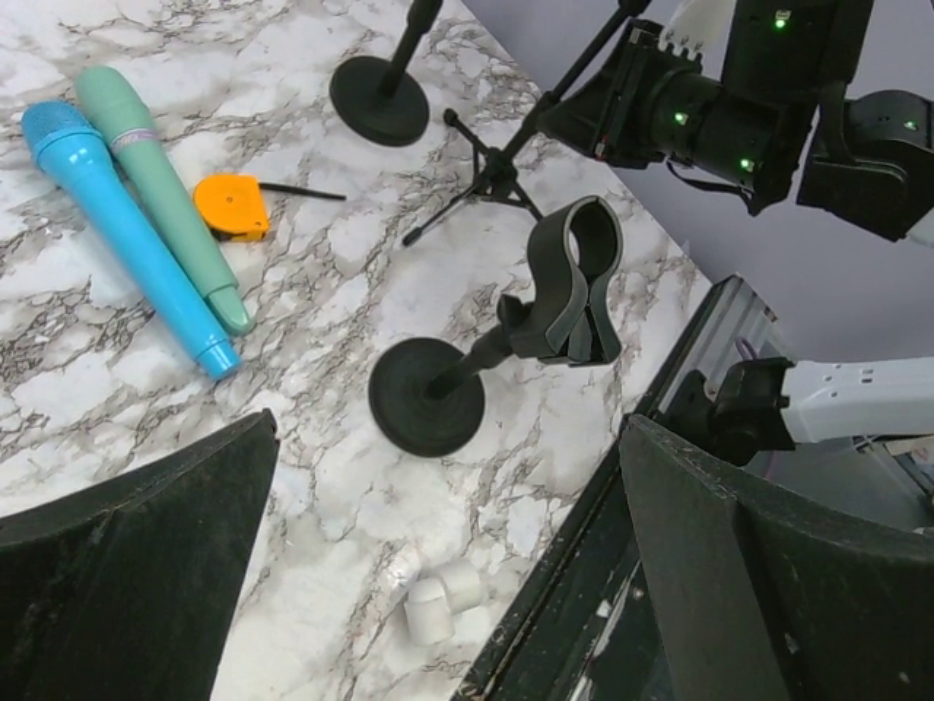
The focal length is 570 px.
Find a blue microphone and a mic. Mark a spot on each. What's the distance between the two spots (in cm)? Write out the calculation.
Blue microphone: pixel (69, 152), depth: about 40.6 cm
Mic: pixel (111, 105), depth: about 43.5 cm
Difference in the image plane: about 4.8 cm
Depth difference = 43.5 - 40.6 = 2.9 cm
Total distance = sqrt(difference in the image plane^2 + depth difference^2) = sqrt(4.8^2 + 2.9^2) = 5.6 cm
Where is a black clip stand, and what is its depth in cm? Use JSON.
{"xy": [426, 387], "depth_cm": 50.3}
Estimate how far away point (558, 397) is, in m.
0.593
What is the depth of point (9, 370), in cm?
38.0
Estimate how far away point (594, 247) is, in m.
0.350
